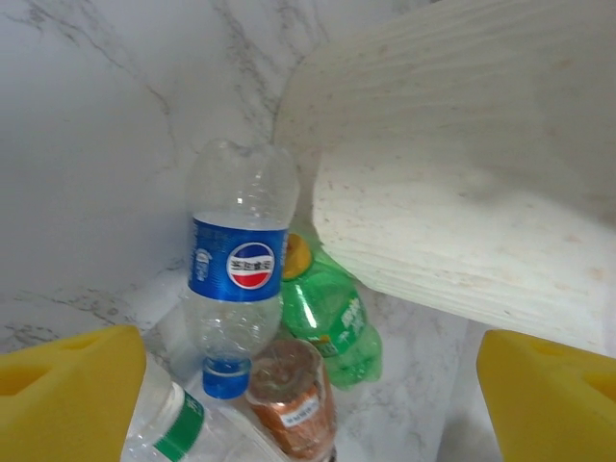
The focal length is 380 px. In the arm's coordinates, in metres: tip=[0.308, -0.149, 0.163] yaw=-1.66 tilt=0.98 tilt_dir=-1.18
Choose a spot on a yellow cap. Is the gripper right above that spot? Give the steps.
Yellow cap: at (298, 260)
Going straight down, the gripper lands at: (73, 264)
Gap right in the image ≈ 0.121 m
Gap up in the image ≈ -0.010 m
Image right, in the arm's axes = (cos(yaw), sin(yaw)) = (cos(-1.66), sin(-1.66)) = (-0.089, -0.996)
Image up, in the arm's axes = (-sin(yaw), cos(yaw)) = (0.996, -0.089)
Move = gap right × image right + gap up × image up = 0.121 × (-0.089, -0.996) + (-0.010) × (0.996, -0.089) = (-0.021, -0.120) m
New position = tip + move = (0.308, -0.149) + (-0.021, -0.120) = (0.287, -0.269) m
Length of the move = √((-0.021)² + (-0.120)²) = 0.122 m
Lined up (within 0.02 m)? 0.122 ≥ 0.02, so no
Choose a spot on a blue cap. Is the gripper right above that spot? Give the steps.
Blue cap: at (225, 375)
Going straight down, the gripper lands at: (73, 264)
Gap right in the image ≈ 0.070 m
Gap up in the image ≈ -0.077 m
Image right, in the arm's axes = (cos(yaw), sin(yaw)) = (cos(-1.66), sin(-1.66)) = (-0.089, -0.996)
Image up, in the arm's axes = (-sin(yaw), cos(yaw)) = (0.996, -0.089)
Move = gap right × image right + gap up × image up = 0.070 × (-0.089, -0.996) + (-0.077) × (0.996, -0.089) = (-0.083, -0.063) m
New position = tip + move = (0.308, -0.149) + (-0.083, -0.063) = (0.225, -0.212) m
Length of the move = √((-0.083)² + (-0.063)²) = 0.104 m
Lined up (within 0.02 m)? 0.104 ≥ 0.02, so no
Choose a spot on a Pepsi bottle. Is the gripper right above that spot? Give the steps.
Pepsi bottle: at (243, 190)
Going straight down, the gripper lands at: (73, 264)
Gap right in the image ≈ 0.067 m
Gap up in the image ≈ 0.038 m
Image right, in the arm's axes = (cos(yaw), sin(yaw)) = (cos(-1.66), sin(-1.66)) = (-0.089, -0.996)
Image up, in the arm's axes = (-sin(yaw), cos(yaw)) = (0.996, -0.089)
Move = gap right × image right + gap up × image up = 0.067 × (-0.089, -0.996) + 0.038 × (0.996, -0.089) = (0.032, -0.070) m
New position = tip + move = (0.308, -0.149) + (0.032, -0.070) = (0.340, -0.219) m
Length of the move = √(0.032² + (-0.070)²) = 0.077 m
Lined up (within 0.02 m)? 0.077 ≥ 0.02, so no
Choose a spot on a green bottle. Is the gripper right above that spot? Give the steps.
Green bottle: at (323, 310)
Going straight down, the gripper lands at: (73, 264)
Gap right in the image ≈ 0.143 m
Gap up in the image ≈ -0.049 m
Image right, in the arm's axes = (cos(yaw), sin(yaw)) = (cos(-1.66), sin(-1.66)) = (-0.089, -0.996)
Image up, in the arm's axes = (-sin(yaw), cos(yaw)) = (0.996, -0.089)
Move = gap right × image right + gap up × image up = 0.143 × (-0.089, -0.996) + (-0.049) × (0.996, -0.089) = (-0.062, -0.138) m
New position = tip + move = (0.308, -0.149) + (-0.062, -0.138) = (0.246, -0.287) m
Length of the move = √((-0.062)² + (-0.138)²) = 0.151 m
Lined up (within 0.02 m)? 0.151 ≥ 0.02, so no
